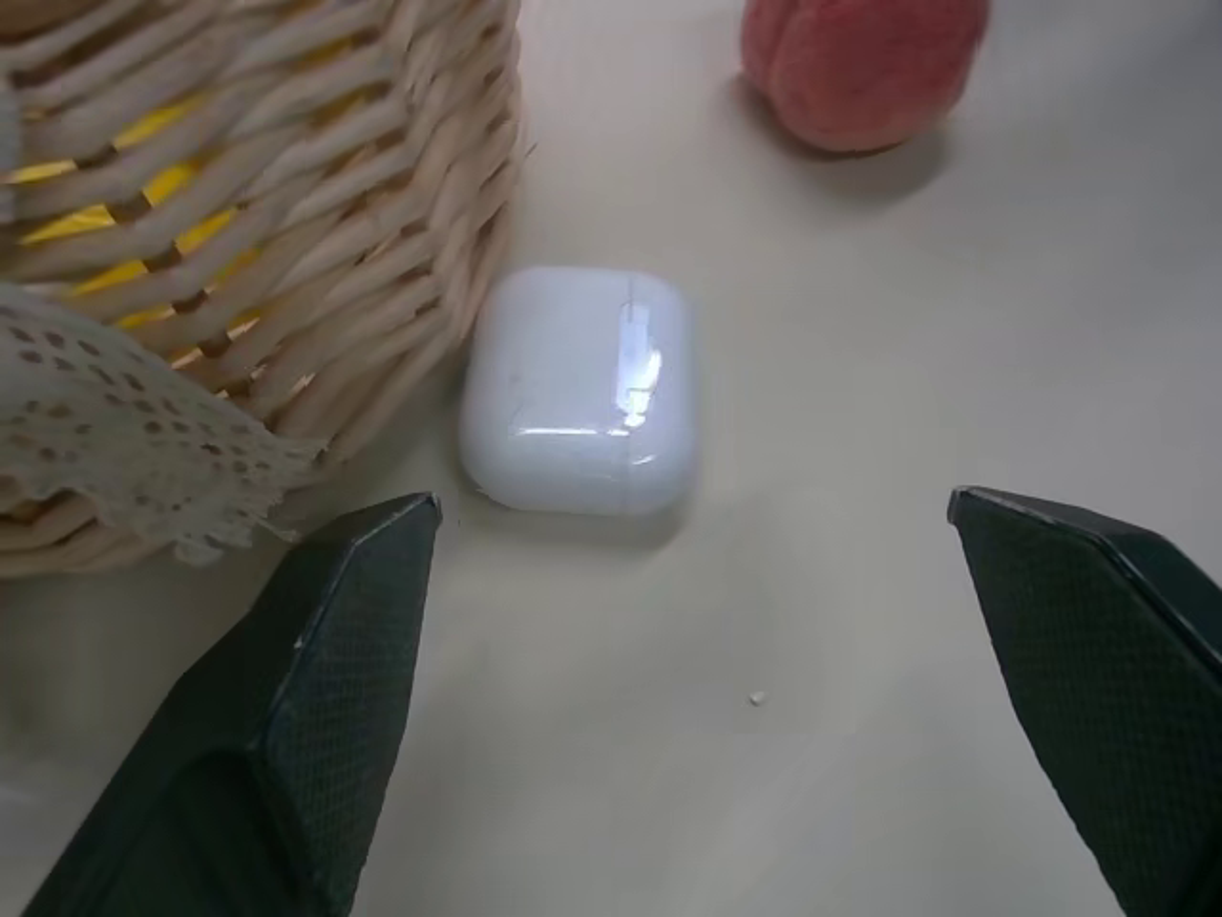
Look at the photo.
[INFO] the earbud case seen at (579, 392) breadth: 4.6cm.
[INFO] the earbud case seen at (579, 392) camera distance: 14.6cm.
